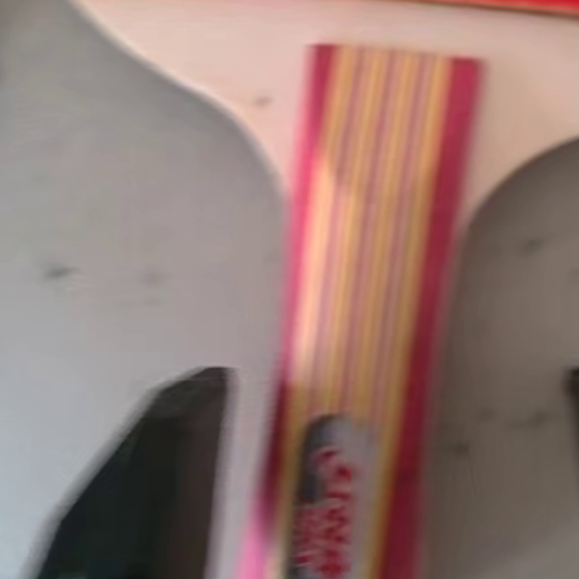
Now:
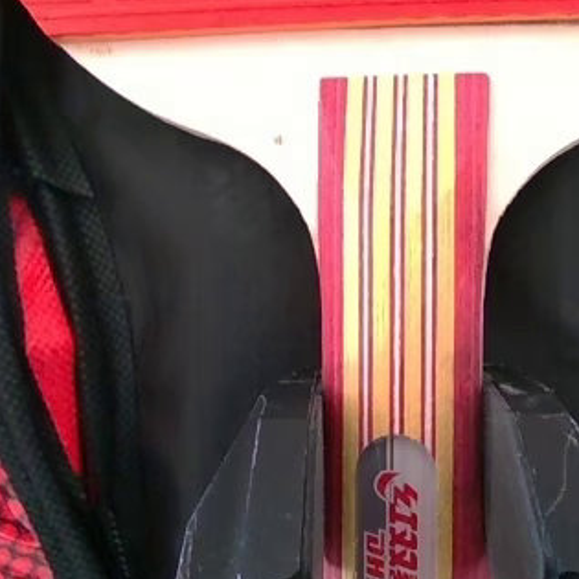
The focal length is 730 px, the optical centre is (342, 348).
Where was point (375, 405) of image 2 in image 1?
moved
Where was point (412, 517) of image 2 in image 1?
moved
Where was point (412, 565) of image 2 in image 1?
moved
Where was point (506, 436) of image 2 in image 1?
on the gripper
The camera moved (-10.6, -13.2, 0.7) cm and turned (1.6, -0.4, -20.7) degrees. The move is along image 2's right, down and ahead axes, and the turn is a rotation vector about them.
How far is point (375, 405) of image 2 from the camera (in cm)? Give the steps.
Match in image 1: it moved, so can't triangulate
Estimated depth ≈ 11.8 cm
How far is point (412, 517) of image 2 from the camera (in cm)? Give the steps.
Match in image 1: it moved, so can't triangulate
Estimated depth ≈ 11.8 cm
